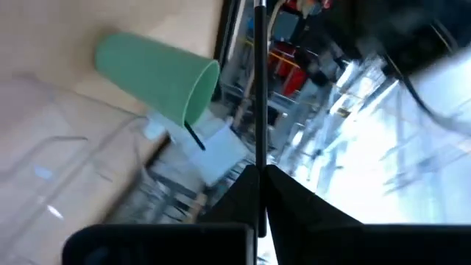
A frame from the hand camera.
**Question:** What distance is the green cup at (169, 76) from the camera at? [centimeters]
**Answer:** approximately 23.6 centimeters

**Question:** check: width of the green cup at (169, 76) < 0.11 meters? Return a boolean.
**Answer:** true

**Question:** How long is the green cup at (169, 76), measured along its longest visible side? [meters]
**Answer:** approximately 0.135 meters

